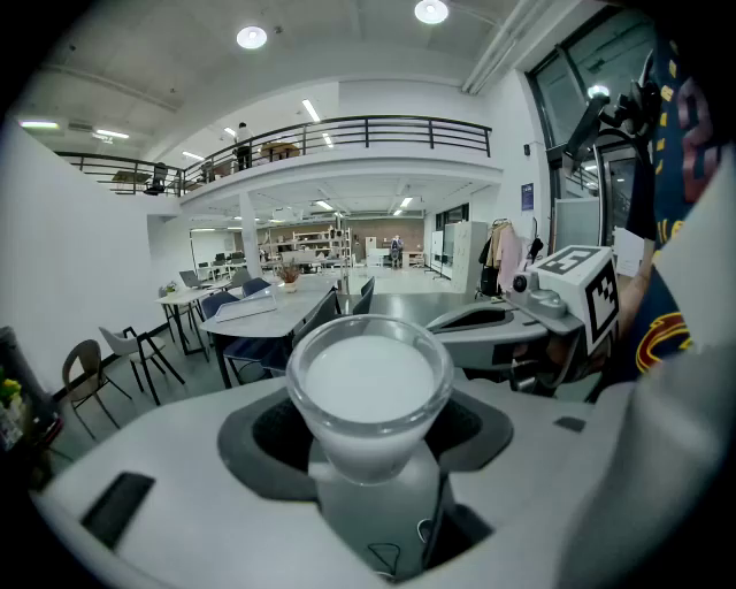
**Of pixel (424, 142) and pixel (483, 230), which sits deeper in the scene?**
pixel (483, 230)

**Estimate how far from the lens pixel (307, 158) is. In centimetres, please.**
about 271cm

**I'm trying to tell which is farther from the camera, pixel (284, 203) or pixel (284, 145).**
pixel (284, 203)

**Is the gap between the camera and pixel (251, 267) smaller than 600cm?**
yes

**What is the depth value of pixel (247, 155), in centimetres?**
about 287cm

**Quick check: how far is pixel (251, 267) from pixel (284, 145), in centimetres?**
about 284cm

